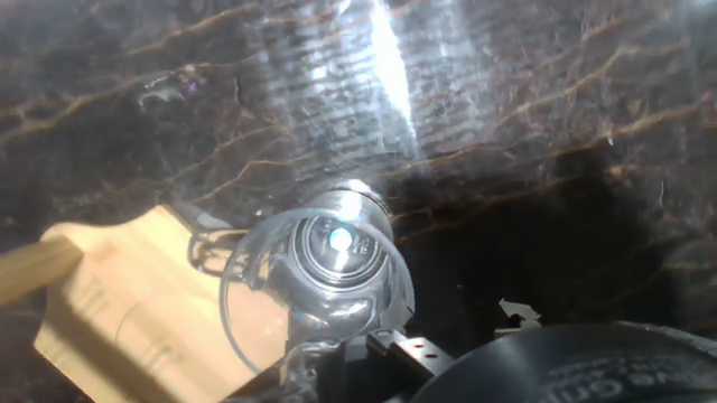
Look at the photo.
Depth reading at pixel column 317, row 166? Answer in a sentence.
I'd say 35.5 cm.
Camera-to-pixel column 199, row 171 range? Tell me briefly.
Roughly 36.0 cm from the viewpoint.
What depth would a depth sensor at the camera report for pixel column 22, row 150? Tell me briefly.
Roughly 36.5 cm from the viewpoint.
